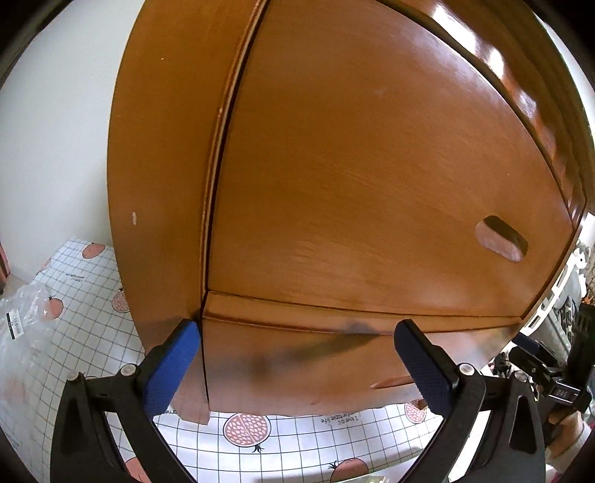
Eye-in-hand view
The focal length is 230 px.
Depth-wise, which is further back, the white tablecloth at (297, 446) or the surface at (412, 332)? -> the white tablecloth at (297, 446)
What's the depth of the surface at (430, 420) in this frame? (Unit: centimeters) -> 32.0 centimeters
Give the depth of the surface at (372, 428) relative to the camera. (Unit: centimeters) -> 30.2 centimeters
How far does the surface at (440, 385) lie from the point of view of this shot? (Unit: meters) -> 0.063 meters
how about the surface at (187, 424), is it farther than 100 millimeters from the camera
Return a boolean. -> true
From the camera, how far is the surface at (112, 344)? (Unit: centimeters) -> 28.4 centimeters
